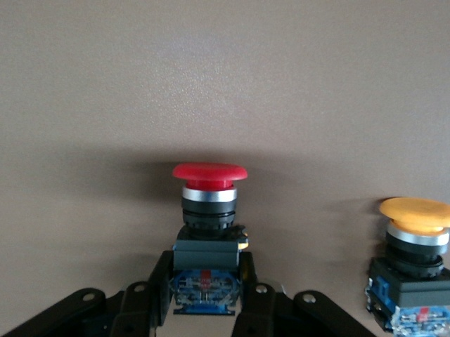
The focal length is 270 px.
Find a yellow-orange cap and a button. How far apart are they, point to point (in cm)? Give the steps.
Yellow-orange cap: at (415, 215), depth: about 15.1 cm
Button: at (209, 172), depth: about 13.7 cm
Offset across the image: about 11.7 cm
Depth offset = 15.1 - 13.7 = 1.4 cm
Straight-line distance = sqrt(offset across the image^2 + depth offset^2) = sqrt(11.7^2 + 1.4^2) = 11.8 cm
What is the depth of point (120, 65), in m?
0.15
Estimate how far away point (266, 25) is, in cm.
15.2
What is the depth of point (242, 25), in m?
0.15
